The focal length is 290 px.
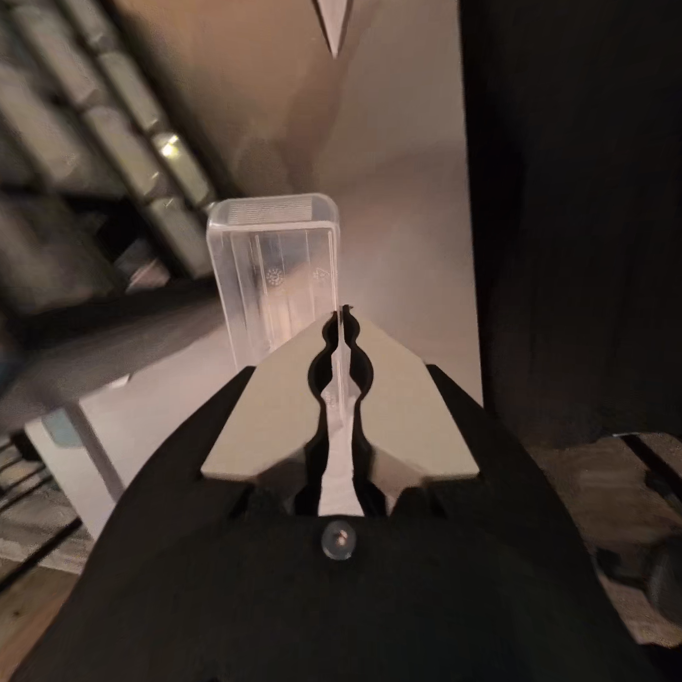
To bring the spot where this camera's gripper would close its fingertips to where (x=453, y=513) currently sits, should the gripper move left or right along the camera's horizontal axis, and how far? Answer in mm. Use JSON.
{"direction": "right", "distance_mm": 22}

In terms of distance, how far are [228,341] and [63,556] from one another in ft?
11.191

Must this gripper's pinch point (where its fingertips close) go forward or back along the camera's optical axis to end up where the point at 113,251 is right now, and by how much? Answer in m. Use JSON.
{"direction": "forward", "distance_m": 0.024}

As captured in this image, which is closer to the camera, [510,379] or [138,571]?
[138,571]

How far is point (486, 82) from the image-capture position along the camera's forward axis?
20.1cm

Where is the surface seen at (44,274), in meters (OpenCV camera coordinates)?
(-0.109, -0.025, 0.106)

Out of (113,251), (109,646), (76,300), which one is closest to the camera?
(109,646)

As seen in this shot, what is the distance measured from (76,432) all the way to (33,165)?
0.511 metres

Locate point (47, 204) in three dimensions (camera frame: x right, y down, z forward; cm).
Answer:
(-13.2, -6.1, 12.9)

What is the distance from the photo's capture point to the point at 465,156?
21.3cm

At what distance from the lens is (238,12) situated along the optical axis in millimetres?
221

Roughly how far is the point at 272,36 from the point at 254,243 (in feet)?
0.657

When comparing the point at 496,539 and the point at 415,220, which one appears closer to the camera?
the point at 496,539

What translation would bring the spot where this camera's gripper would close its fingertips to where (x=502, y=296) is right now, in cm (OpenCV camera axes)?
(13.6, -2.2, 9.0)

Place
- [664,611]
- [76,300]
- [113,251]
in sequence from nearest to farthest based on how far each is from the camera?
1. [76,300]
2. [113,251]
3. [664,611]

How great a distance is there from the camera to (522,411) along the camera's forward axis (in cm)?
27.3

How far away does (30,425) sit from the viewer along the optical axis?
1.658ft

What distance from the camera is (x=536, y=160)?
0.206m

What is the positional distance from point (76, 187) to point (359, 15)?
219 mm

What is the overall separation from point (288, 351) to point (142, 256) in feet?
0.475

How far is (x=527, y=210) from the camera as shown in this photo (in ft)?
0.715

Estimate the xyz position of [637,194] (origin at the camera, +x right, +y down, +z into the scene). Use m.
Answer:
(0.202, -0.100, 0.195)

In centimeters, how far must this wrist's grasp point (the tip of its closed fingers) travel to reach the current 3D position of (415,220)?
13.4

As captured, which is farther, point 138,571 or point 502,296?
point 502,296

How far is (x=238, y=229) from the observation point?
0.123m

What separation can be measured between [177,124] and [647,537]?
1629 millimetres

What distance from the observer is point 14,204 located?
0.119 metres
